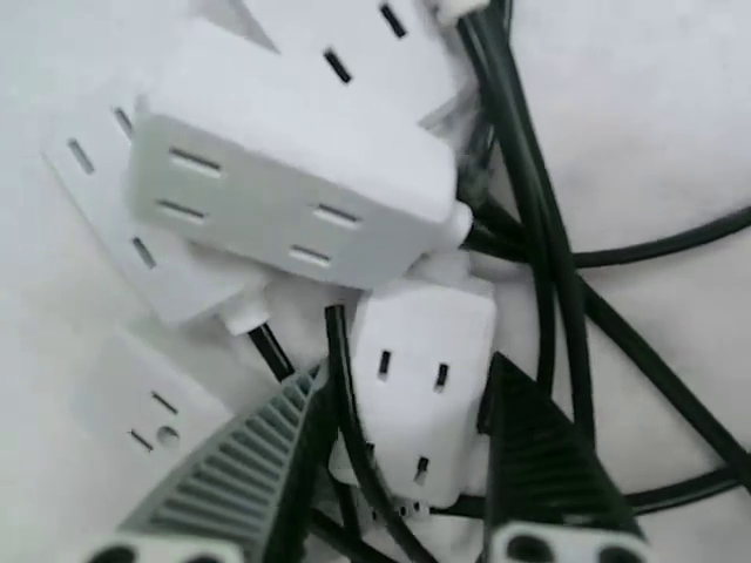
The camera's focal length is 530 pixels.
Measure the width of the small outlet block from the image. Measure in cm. Around 2.6 centimeters, I'd say.
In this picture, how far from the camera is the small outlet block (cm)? I'd estimate 10.9 centimeters.
